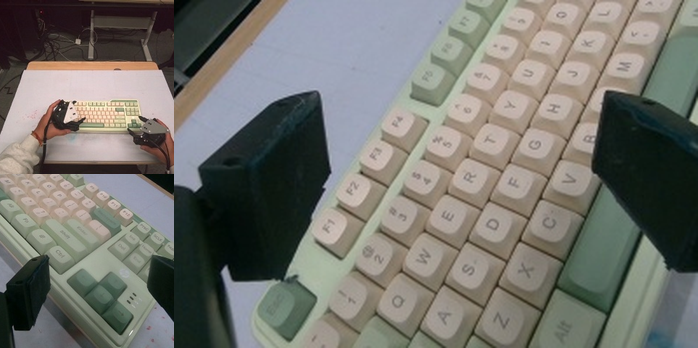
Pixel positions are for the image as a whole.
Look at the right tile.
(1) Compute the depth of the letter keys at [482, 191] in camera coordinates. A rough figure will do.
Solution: The camera is 6 inches from the letter keys at [482, 191].
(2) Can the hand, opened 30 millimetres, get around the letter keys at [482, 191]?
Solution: yes
